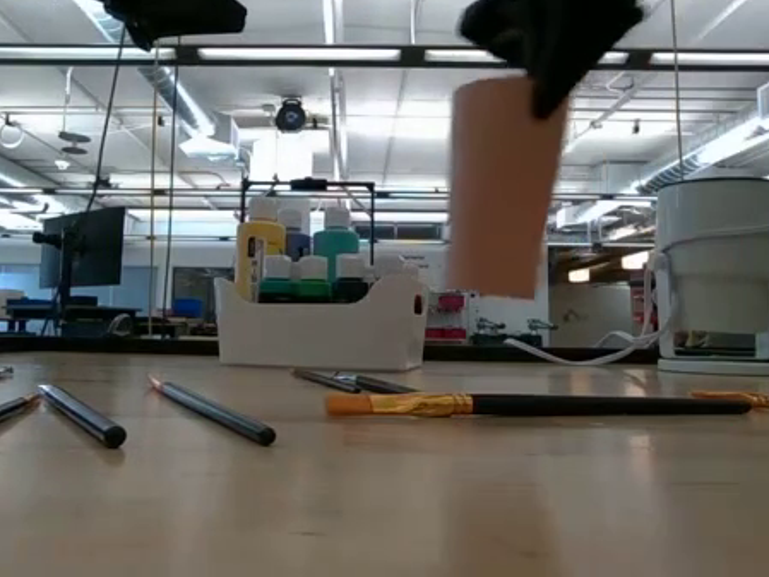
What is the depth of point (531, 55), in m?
0.34
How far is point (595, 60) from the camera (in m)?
0.33
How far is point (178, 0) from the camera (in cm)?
41.2
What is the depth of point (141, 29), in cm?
51.5
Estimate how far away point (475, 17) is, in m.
0.39
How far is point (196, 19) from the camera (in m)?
0.46
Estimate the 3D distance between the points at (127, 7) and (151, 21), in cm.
4.9
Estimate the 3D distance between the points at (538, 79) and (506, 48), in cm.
11.4
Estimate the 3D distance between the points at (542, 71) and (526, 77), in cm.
1.4
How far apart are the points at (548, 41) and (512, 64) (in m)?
0.11
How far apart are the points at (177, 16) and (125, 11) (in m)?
0.06
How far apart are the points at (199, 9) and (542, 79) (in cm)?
25.8
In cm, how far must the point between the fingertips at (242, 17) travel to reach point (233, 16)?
1.9
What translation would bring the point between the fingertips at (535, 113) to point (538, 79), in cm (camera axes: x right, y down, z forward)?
0.0, -1.8, -0.7
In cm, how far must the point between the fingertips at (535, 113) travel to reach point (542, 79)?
2.0
